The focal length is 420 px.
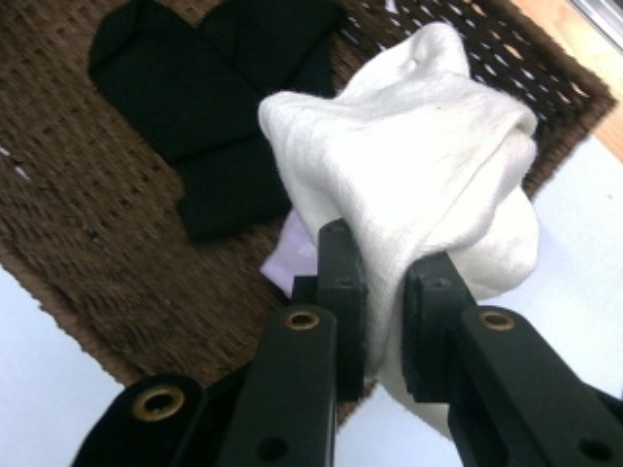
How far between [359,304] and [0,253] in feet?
0.613

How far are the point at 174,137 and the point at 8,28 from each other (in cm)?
15.1

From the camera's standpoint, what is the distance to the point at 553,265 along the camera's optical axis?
310mm

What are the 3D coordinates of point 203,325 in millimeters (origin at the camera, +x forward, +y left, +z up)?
(307, 76, -66)

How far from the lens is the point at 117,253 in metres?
0.313

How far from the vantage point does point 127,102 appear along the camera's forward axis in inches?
12.56

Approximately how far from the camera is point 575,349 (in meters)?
0.304

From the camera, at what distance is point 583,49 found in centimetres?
33.0

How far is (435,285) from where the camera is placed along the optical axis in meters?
0.080

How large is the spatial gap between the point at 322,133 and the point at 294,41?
0.221 m

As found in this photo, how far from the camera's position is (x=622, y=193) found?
31.5cm

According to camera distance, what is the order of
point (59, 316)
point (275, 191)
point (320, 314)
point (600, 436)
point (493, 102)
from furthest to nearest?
point (275, 191)
point (59, 316)
point (493, 102)
point (320, 314)
point (600, 436)

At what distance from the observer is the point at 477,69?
0.257 meters

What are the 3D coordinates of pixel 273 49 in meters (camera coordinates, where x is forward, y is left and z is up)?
(0.310, 0.027, 0.134)

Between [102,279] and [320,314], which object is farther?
[102,279]

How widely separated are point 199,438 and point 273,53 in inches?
11.77

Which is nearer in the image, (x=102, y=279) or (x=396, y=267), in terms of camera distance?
(x=396, y=267)
